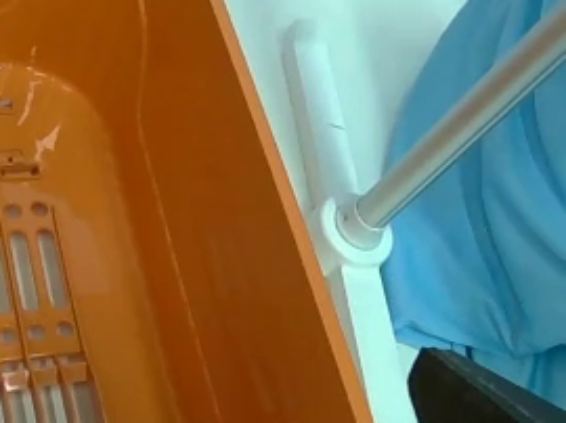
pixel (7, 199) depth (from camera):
46.4 cm
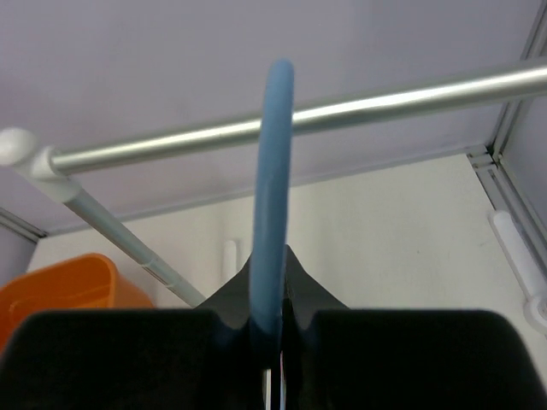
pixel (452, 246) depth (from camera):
61.9 cm
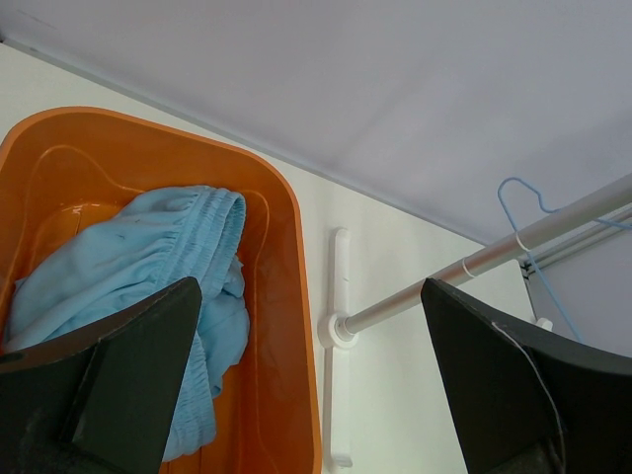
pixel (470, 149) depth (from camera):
70.3 cm
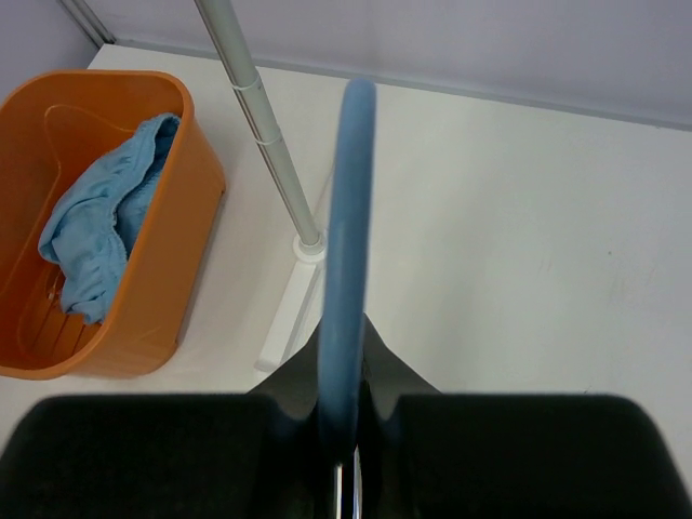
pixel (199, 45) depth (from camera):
78.2 cm
